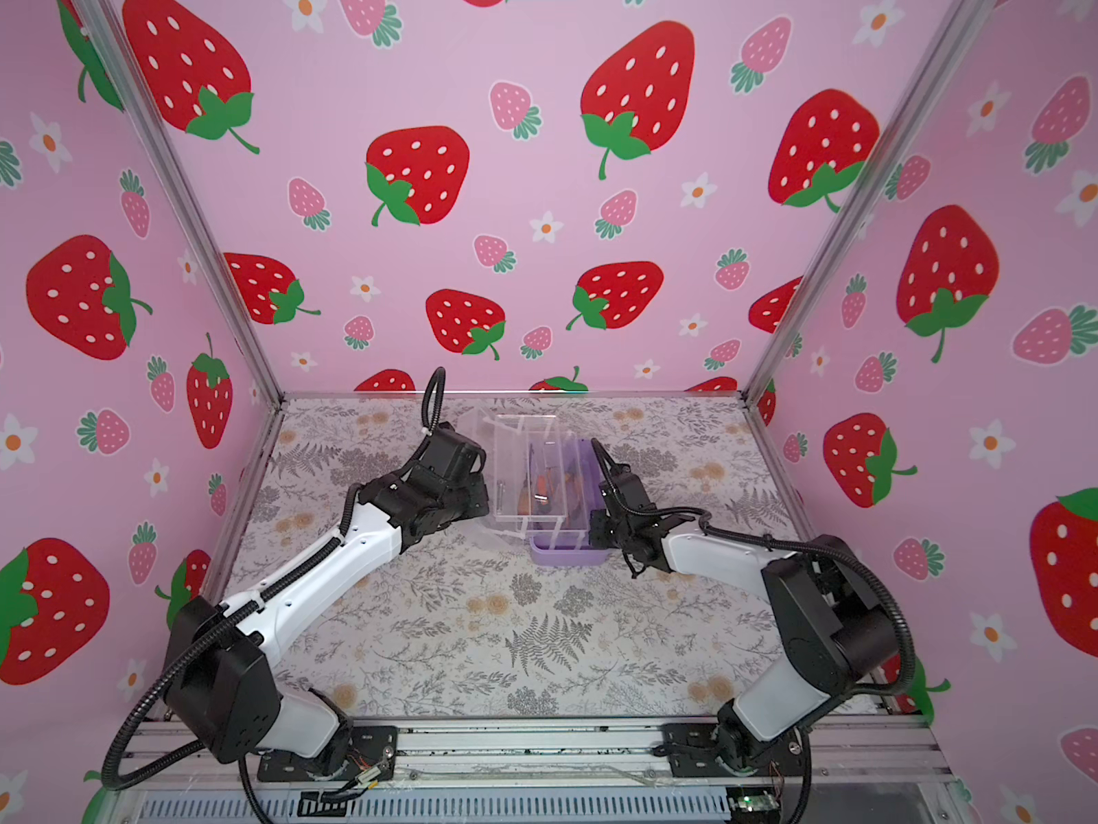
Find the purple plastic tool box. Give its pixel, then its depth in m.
(563, 467), 0.912 m
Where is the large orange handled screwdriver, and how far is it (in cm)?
(543, 505), 91.2 cm
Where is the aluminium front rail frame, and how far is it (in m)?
(515, 761), 0.752 m
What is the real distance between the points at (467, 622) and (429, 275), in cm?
68.8
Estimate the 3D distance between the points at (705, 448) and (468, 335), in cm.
60.2
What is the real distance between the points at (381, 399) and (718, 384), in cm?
84.7
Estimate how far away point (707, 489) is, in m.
1.07
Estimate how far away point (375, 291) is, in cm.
106.6
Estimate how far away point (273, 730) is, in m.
0.53
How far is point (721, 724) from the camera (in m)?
0.68
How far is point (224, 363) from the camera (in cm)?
104.9
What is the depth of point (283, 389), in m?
1.27
